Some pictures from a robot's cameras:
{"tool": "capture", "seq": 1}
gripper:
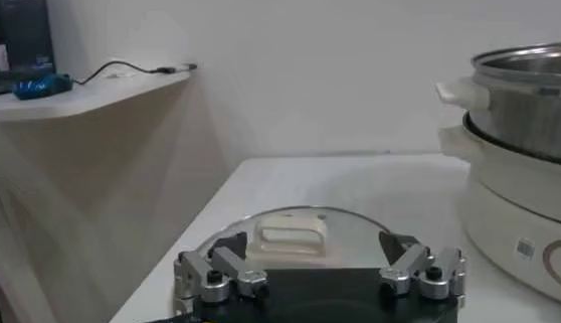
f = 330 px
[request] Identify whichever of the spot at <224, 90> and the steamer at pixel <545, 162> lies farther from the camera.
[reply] The spot at <224, 90>.
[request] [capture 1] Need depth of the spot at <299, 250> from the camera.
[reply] 38.6 centimeters.
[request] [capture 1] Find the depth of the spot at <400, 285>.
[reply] 15.7 centimeters.
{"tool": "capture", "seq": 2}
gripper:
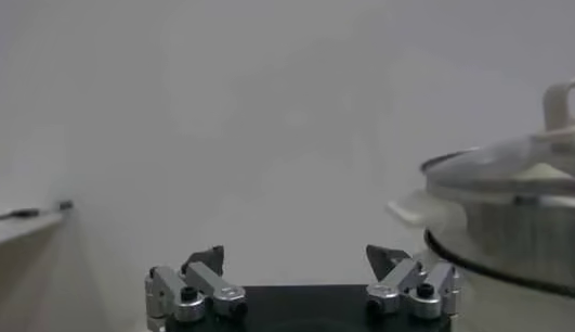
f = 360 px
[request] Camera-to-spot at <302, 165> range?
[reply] 60.7 centimeters.
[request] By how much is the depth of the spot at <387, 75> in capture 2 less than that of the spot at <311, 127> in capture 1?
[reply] 13.1 centimeters.
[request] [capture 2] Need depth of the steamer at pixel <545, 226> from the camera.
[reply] 22.8 centimeters.
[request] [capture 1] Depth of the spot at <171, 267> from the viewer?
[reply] 44.0 centimeters.
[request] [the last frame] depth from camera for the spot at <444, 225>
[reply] 28.4 centimeters.
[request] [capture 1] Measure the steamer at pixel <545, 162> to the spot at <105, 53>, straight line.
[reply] 84.2 centimeters.
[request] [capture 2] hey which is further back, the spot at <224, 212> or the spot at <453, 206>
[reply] The spot at <224, 212>.
